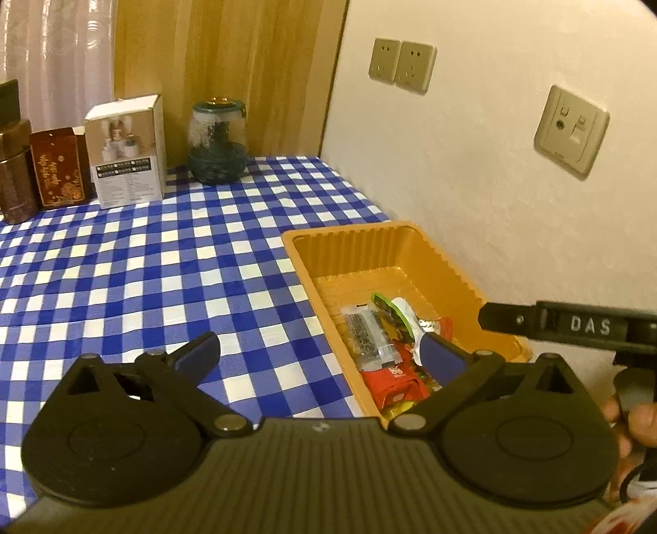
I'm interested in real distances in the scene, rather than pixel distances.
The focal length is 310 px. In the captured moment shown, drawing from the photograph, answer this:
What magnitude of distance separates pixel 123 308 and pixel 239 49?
1.791ft

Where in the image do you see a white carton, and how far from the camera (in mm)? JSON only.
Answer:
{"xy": [127, 152], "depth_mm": 433}

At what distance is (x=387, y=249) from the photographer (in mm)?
445

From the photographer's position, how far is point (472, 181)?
0.400 metres

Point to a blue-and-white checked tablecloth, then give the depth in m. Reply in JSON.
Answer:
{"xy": [164, 263], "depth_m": 0.395}

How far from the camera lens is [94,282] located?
0.342m

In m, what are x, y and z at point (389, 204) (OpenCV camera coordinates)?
(0.138, -0.106, 0.579)

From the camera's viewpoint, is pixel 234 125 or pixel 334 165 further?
pixel 334 165

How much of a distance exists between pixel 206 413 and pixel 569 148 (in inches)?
15.81

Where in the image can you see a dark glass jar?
(218, 142)

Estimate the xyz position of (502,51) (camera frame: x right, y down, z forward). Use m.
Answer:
(0.249, -0.282, 0.289)

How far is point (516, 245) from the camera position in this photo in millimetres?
350

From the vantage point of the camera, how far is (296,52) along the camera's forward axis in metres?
0.577

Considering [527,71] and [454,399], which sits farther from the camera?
[527,71]

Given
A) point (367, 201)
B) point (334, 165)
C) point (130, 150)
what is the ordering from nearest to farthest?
point (130, 150) < point (367, 201) < point (334, 165)

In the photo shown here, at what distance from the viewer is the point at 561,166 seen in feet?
0.878

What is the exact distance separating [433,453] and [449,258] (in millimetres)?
376

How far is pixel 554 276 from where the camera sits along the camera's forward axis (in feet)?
0.990

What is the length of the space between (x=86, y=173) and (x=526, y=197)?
2.453 ft

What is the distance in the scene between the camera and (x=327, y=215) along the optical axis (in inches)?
21.88
